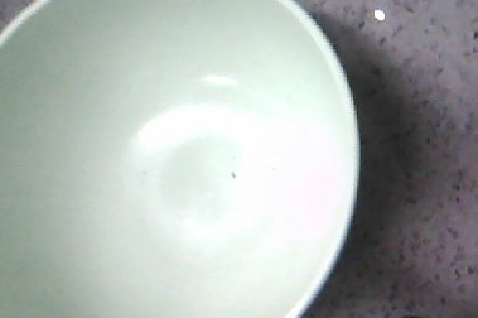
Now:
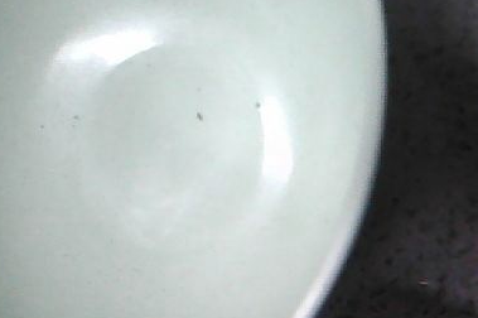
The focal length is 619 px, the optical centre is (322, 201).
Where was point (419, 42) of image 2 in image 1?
[383, 130]
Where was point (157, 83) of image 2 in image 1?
[203, 151]
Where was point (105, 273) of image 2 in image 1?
[163, 280]
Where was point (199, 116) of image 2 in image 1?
[233, 175]
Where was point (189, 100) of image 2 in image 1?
[226, 163]
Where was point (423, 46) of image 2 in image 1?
[385, 133]
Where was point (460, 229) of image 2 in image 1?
[408, 255]
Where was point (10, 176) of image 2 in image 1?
[99, 211]
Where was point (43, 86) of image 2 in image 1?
[124, 150]
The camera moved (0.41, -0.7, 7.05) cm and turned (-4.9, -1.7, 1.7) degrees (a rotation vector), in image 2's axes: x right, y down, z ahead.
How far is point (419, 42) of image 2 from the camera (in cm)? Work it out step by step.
Same point in image 1: (383, 130)
Lens distortion: small
Corrected for the turn = (383, 130) rotated by (4.9, 1.7, -1.7) degrees = (400, 73)
Shift in y = 73 - 42 = 31 px
Pixels from centre = 73 - 201 = -128 px
Depth = (focal length * move down - pixels from centre * move ahead) / shift = (619 * (-0.7) - (-128) * 7.05) / 31 = (-433.3 - (-902.4)) / 31 = 469.1 / 31 = 15.1 cm
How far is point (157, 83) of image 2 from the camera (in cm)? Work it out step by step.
Same point in image 1: (203, 151)
Lens distortion: small
Corrected for the turn = (203, 151) rotated by (4.9, 1.7, -1.7) degrees = (219, 101)
Shift in x = 219 - 157 = 62 px
Pixels from centre = 219 - 322 = -103 px
Depth = (focal length * move right - pixels from centre * move ahead) / shift = (619 * 0.41 - (-103) * 7.05) / 62 = (253.79 - (-726.15)) / 62 = 979.94 / 62 = 15.8 cm
